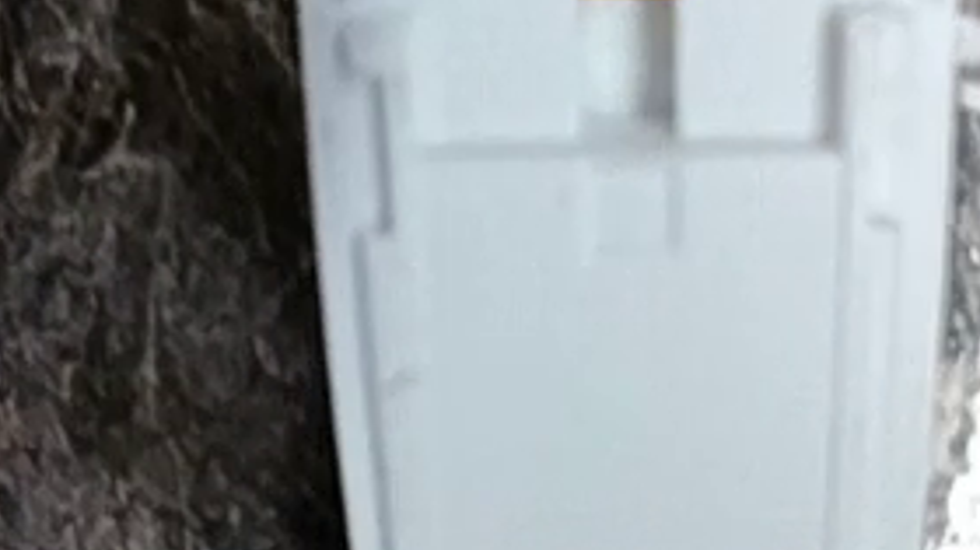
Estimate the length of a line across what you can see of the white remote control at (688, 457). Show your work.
Actual size ≈ 2.8 cm
Edge pixels: (337, 457), (932, 457)
Size in pixels = 932 − 337 = 595 px
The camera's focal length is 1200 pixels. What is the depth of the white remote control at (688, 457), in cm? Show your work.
Depth = focal length × actual size ÷ size in pixels = 1200 × 2.8 ÷ 595 = 5.6 cm
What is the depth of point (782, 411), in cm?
5.3
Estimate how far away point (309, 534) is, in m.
0.12
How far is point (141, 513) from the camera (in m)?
0.12
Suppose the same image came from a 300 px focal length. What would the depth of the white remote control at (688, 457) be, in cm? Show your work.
Depth = focal length × actual size ÷ size in pixels = 300 × 2.8 ÷ 595 = 1.4 cm
